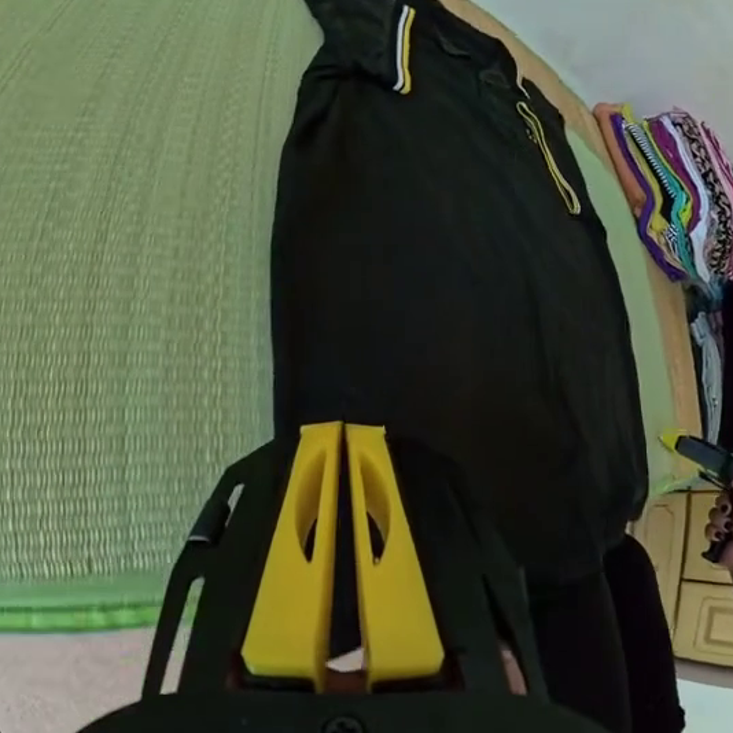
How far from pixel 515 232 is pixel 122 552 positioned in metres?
0.41

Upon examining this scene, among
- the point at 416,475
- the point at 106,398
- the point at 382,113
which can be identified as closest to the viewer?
the point at 416,475

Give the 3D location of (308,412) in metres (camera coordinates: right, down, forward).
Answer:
(-0.031, 0.024, 0.205)

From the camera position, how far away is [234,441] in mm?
179

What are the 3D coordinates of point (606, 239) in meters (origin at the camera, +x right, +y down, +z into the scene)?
(0.363, -0.208, 0.524)

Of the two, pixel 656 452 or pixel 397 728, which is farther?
pixel 656 452

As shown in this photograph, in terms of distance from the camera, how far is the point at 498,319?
0.32m

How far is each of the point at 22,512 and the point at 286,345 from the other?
155 millimetres

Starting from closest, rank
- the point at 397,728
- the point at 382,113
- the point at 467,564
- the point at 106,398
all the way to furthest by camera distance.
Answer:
1. the point at 397,728
2. the point at 467,564
3. the point at 106,398
4. the point at 382,113

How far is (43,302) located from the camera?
0.470ft

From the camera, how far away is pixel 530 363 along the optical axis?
12.87 inches

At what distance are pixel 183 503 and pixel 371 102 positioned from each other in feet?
1.10

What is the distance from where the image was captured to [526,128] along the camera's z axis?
18.28 inches

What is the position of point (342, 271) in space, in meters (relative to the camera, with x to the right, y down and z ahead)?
(-0.014, -0.060, 0.242)

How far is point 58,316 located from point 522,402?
0.32 meters

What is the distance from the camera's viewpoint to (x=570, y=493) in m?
0.32

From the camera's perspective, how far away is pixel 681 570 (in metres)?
1.04

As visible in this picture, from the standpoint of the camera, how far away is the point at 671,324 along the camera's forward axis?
2.498ft

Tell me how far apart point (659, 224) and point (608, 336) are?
1.605 feet

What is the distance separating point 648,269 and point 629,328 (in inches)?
13.78

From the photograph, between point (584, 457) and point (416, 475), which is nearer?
point (416, 475)

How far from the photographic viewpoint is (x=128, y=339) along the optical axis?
16.4cm

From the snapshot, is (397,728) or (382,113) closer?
(397,728)
